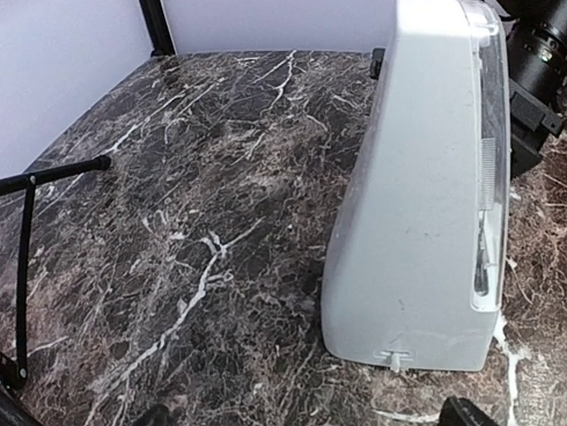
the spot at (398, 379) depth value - 22 cm.
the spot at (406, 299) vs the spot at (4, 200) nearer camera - The spot at (406, 299).
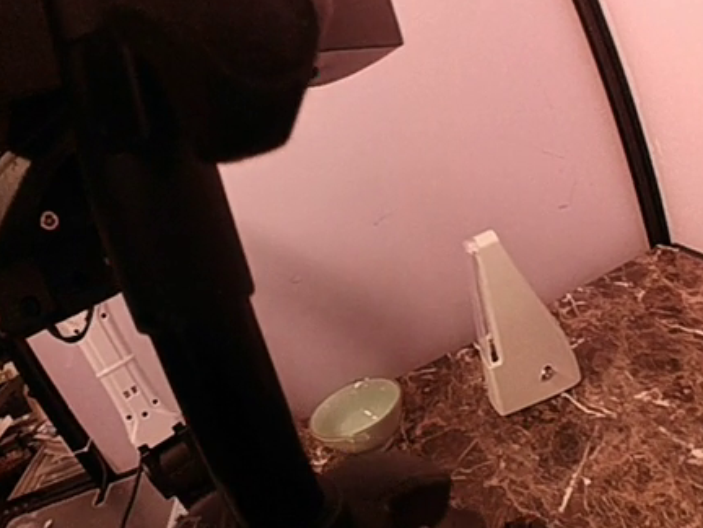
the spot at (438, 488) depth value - 11 cm.
